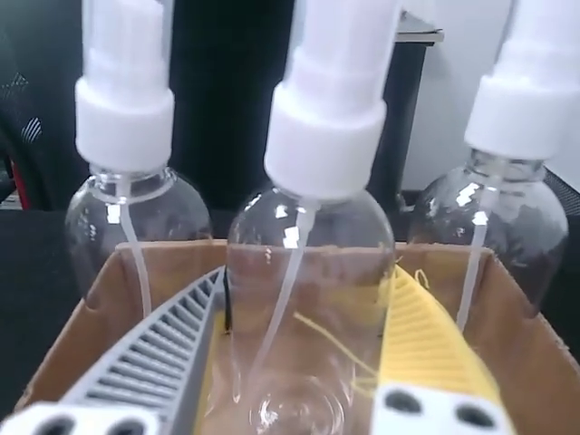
| sensor-to-spot at pixel (49, 276) distance | 0.242 metres |
| the spot at pixel (49, 276)–the spot at pixel (80, 227) distance | 0.156 metres |
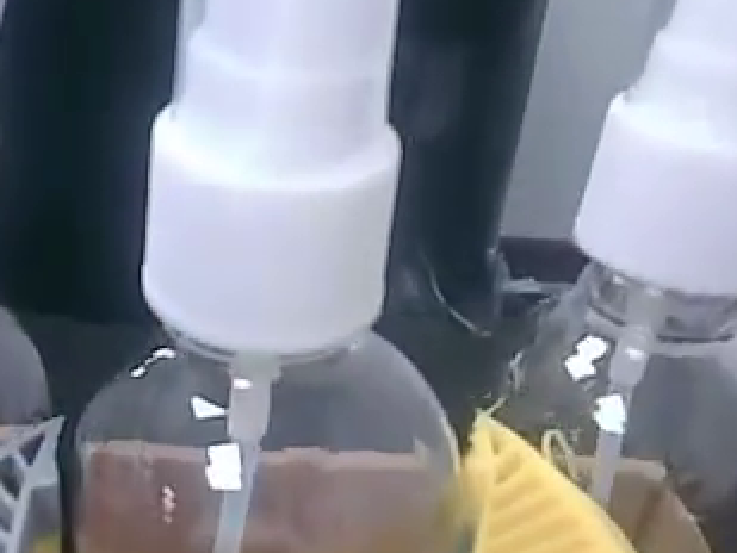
| sensor-to-spot at pixel (511, 53) distance | 1.461 metres |
| the spot at pixel (723, 3)–the spot at pixel (664, 246) distance | 0.027 metres |
